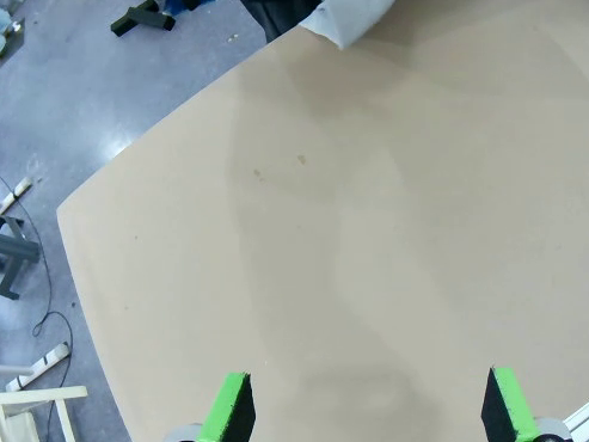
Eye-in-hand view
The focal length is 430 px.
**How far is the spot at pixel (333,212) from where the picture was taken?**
0.47 meters

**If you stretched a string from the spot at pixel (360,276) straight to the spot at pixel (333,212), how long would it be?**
0.08 meters

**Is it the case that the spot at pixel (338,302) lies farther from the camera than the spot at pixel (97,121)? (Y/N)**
N

